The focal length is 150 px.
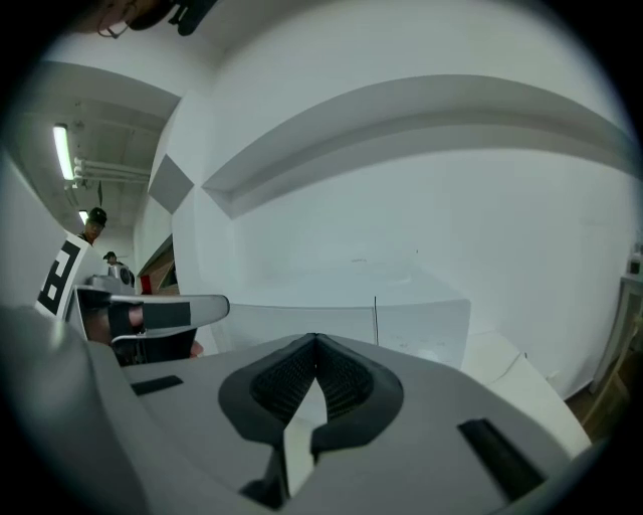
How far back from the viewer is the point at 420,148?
0.358 meters

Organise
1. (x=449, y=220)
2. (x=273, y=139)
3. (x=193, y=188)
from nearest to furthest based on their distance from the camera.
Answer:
(x=449, y=220) → (x=273, y=139) → (x=193, y=188)

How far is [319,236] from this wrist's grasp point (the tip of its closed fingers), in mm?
422

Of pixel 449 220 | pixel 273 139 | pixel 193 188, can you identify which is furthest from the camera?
pixel 193 188

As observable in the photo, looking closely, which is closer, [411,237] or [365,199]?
[411,237]

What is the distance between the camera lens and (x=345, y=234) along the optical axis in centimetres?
47.5

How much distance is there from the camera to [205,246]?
22.20 inches

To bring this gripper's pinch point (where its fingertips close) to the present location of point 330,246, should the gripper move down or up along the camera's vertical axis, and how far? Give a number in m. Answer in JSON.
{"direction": "up", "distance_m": 0.089}

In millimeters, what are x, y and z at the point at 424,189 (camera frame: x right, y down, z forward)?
(303, -200, 370)

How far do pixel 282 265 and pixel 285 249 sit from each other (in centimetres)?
6.1

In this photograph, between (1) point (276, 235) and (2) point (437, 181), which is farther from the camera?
(1) point (276, 235)

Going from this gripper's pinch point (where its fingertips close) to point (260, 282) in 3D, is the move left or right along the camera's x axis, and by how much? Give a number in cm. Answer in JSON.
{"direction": "left", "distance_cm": 25.7}

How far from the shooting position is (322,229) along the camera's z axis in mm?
505

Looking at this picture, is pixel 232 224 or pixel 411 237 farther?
pixel 232 224

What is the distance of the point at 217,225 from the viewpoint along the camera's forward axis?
2.047 ft

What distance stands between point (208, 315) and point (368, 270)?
1.379 ft

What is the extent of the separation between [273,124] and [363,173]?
1.054 feet

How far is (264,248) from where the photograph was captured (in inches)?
24.12

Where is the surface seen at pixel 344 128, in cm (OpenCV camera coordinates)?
(7.9, -43.9, 41.8)

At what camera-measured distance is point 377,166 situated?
0.418 m

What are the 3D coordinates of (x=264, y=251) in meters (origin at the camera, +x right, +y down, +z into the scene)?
(-0.236, -0.025, 0.614)

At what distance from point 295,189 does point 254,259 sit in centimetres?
34.5

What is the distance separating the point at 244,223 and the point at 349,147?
0.546 metres

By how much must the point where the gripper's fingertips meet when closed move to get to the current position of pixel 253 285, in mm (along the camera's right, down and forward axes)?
(-300, 72, 547)

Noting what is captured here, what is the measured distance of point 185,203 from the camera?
582mm

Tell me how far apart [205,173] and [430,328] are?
2.843 feet

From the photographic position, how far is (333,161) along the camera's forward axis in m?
0.471
